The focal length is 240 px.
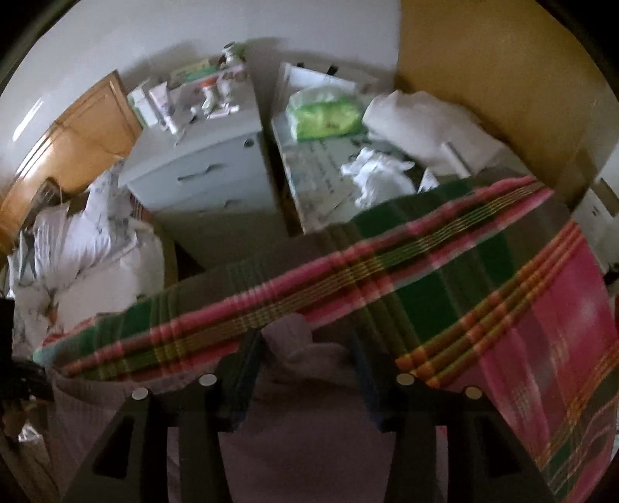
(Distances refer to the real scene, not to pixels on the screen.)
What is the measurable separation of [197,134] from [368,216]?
528 millimetres

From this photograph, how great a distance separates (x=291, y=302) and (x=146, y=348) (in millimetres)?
111

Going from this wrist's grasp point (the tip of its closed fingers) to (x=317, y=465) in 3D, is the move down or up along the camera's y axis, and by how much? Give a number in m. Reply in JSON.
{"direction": "down", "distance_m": 0.058}

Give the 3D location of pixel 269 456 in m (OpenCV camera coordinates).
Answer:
(-0.019, 0.091, 0.090)

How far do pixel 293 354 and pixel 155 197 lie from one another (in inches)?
25.82

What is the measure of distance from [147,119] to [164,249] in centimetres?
45.8

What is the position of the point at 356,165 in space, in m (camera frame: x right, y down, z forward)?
(0.079, -0.169, 0.344)

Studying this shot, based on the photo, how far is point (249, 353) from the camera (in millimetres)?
95

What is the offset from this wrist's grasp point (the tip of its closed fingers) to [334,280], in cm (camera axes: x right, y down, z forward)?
(1.6, -3.1, 1.4)

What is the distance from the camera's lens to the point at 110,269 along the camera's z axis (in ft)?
1.78

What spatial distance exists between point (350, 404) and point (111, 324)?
0.636ft

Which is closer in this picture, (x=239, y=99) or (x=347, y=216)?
(x=347, y=216)

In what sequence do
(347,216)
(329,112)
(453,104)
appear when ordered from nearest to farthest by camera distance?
(347,216)
(329,112)
(453,104)

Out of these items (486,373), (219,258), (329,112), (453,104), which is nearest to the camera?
(486,373)

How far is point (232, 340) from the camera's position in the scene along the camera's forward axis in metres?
0.14

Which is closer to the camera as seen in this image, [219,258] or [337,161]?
[337,161]

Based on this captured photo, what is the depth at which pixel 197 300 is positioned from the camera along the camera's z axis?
0.482 feet

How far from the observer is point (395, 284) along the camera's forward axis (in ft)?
0.45

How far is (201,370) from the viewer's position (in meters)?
0.13

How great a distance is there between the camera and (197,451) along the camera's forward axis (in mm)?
45

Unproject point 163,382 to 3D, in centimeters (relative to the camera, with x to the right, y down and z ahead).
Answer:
(-9.4, 7.2, 12.2)

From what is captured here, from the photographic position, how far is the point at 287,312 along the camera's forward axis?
13.9 centimetres

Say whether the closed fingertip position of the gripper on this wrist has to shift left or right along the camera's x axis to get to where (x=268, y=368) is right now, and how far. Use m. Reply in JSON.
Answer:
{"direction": "left", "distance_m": 0.020}

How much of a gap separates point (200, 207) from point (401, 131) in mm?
576

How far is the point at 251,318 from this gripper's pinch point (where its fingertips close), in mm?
37

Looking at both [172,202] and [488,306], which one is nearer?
[488,306]

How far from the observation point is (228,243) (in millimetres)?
827
